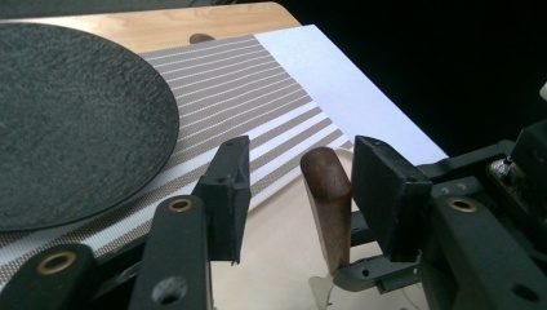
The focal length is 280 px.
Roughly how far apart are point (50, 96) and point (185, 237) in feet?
0.891

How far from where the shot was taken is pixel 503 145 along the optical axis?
0.541ft

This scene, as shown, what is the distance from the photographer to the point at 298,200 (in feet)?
1.006

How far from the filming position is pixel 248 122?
345 millimetres

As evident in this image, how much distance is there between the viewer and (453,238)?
0.061 meters

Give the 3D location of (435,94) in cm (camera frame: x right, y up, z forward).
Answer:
(46.1, 17.1, 79.3)

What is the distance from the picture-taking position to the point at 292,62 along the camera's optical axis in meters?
0.454

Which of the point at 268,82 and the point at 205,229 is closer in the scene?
the point at 205,229

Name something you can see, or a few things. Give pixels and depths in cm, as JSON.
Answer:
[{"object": "striped placemat", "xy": [258, 97], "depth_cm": 37.6}]

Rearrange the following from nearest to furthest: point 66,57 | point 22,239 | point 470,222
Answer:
point 470,222 → point 22,239 → point 66,57

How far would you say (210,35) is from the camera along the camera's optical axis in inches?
17.54

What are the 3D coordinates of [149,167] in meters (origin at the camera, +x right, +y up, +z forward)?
(-0.107, -0.010, 0.240)

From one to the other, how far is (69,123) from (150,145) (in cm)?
7.1

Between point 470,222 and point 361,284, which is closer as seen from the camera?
point 470,222

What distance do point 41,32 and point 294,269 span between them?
1.086 feet

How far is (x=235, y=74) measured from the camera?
384 mm

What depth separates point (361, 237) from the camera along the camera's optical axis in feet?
0.476

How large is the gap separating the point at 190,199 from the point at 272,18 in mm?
550
